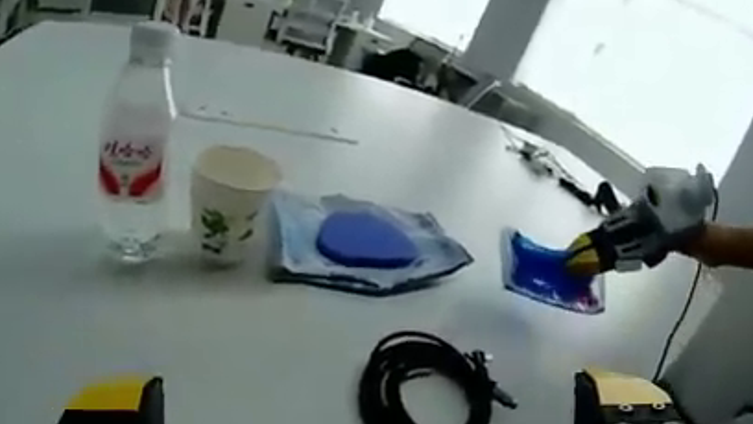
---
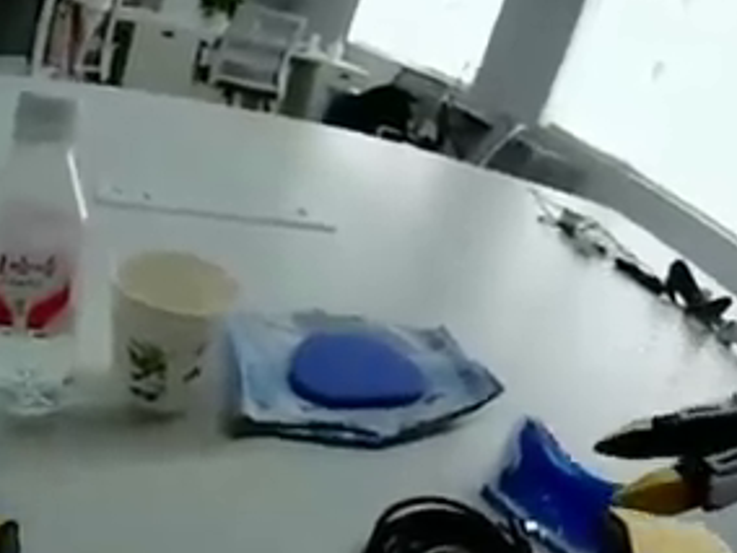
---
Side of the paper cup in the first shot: left.
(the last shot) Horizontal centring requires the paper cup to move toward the right.
